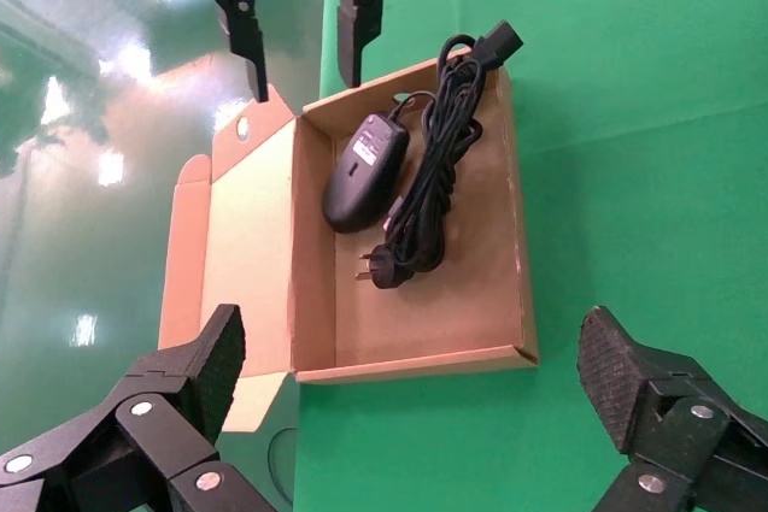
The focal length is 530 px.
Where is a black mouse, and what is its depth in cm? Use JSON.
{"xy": [364, 169], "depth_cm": 40.9}
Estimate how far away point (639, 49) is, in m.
0.378
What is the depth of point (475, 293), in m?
0.399
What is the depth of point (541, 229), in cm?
38.6
